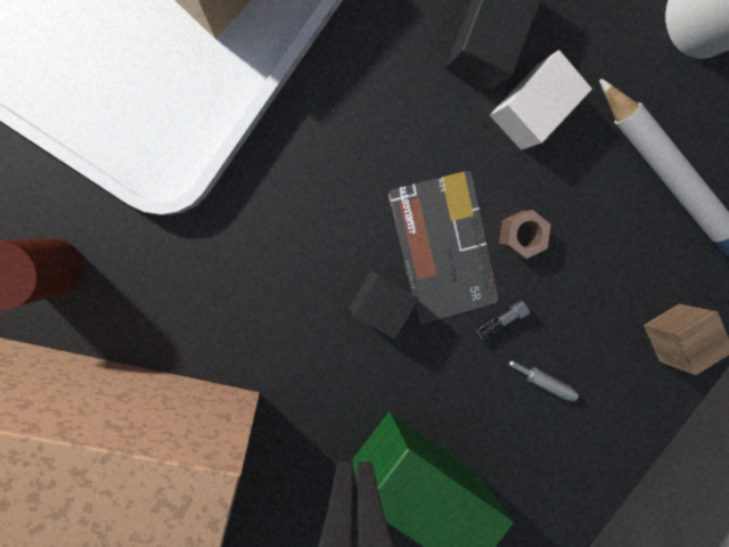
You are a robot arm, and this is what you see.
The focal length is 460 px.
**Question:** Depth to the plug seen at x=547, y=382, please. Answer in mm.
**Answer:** It's about 300 mm away.

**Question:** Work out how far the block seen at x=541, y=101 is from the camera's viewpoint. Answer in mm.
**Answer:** Roughly 265 mm.

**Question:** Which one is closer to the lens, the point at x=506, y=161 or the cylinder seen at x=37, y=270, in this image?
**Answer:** The cylinder seen at x=37, y=270 is closer to the camera.

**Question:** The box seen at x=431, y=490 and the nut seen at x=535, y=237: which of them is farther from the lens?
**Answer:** The nut sits farther back.

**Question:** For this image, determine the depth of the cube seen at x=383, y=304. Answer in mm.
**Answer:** 262 mm or so.

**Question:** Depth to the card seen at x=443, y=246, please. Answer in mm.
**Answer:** Around 291 mm.

